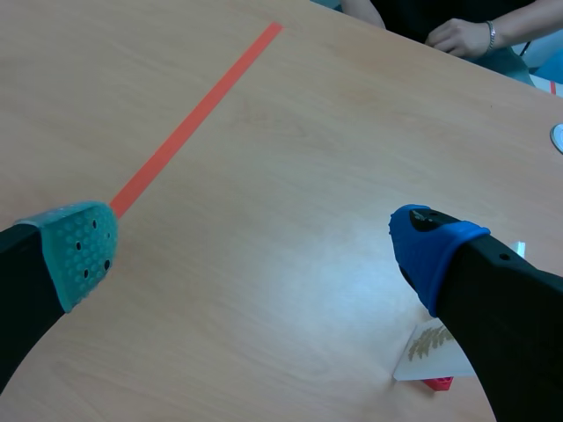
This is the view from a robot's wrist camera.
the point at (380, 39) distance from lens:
56.1 centimeters
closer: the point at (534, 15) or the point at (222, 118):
the point at (222, 118)
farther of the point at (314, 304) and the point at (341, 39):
the point at (341, 39)
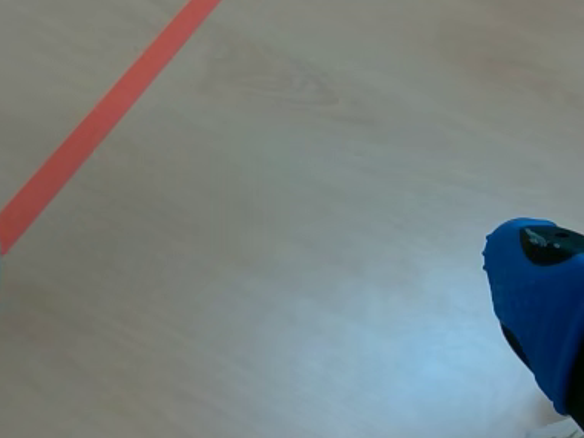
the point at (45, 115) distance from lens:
40.0 centimeters
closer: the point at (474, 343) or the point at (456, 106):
the point at (474, 343)
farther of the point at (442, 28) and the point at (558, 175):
the point at (442, 28)
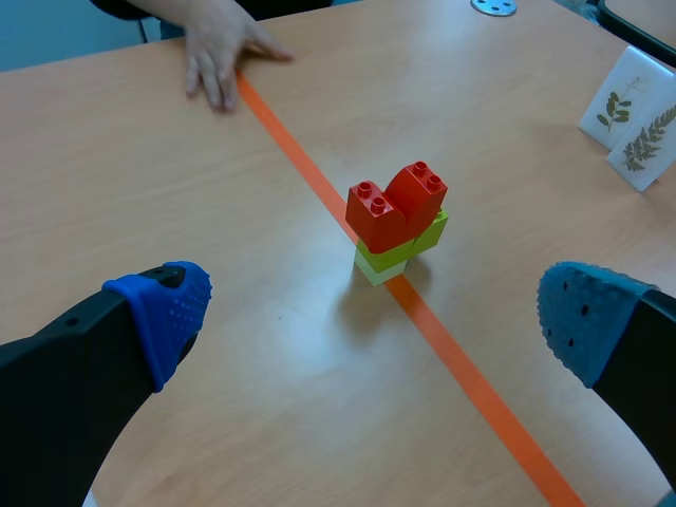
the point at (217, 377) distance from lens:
29.2 centimeters
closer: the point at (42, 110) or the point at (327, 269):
the point at (327, 269)
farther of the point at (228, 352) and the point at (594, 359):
the point at (228, 352)
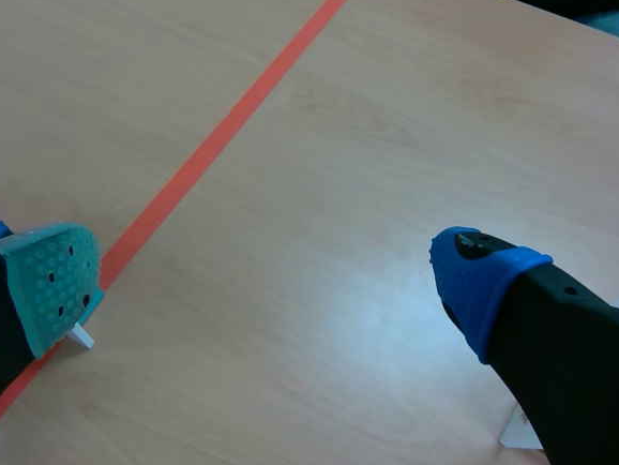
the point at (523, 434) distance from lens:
27.3 centimeters
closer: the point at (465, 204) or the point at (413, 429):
the point at (413, 429)
